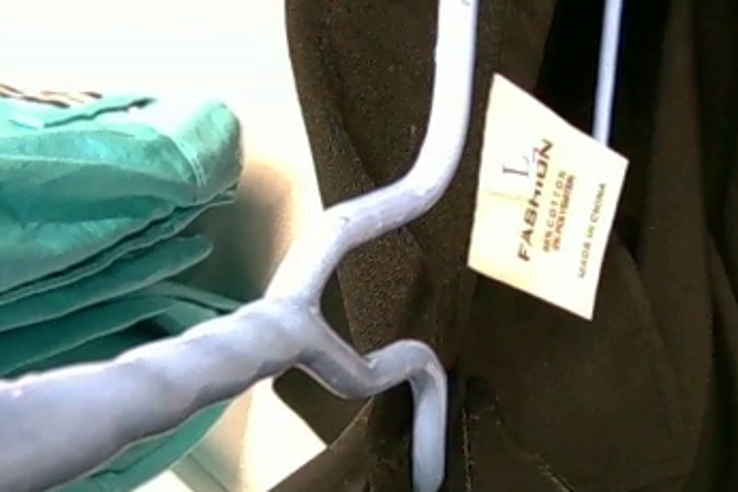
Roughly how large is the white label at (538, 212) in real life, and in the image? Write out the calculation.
Real size ~ 2.8 cm
Opposite edges: (520, 289), (561, 118)
Size in pixels = sqrt((561 - 520)**2 + (289 - 118)**2) = 176 px
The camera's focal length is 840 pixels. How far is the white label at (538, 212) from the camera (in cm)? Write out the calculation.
Depth = focal length * real size / size in pixels = 840 * 2.8 / 176 = 13.4 cm
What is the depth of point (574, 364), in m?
0.164
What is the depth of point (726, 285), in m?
0.205
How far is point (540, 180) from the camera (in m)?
0.133
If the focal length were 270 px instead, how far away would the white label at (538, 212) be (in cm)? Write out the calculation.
Depth = focal length * real size / size in pixels = 270 * 2.8 / 176 = 4.3 cm
